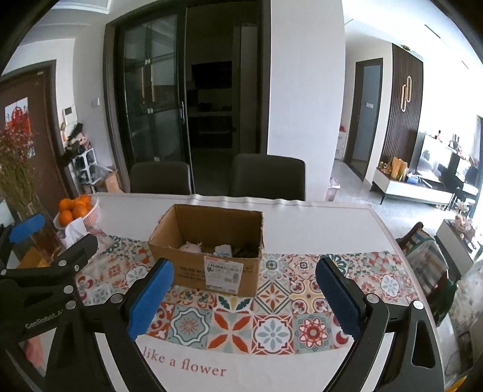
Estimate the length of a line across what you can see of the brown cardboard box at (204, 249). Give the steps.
Physical size ≈ 20.7 cm
Endpoints: (199, 289), (211, 206)
Size in the image = √((211 - 199)² + (289 - 206)²) = 84 px
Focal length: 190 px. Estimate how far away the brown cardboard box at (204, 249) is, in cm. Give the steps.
Distance = focal length × physical size / size in the image = 190 × 20.7 / 84 = 46.8 cm
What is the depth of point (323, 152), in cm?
146.8
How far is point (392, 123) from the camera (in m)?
1.782
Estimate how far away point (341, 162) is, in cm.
334.9
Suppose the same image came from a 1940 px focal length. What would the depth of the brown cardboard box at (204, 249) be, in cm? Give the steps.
Distance = focal length × physical size / size in the image = 1940 × 20.7 / 84 = 478.1 cm
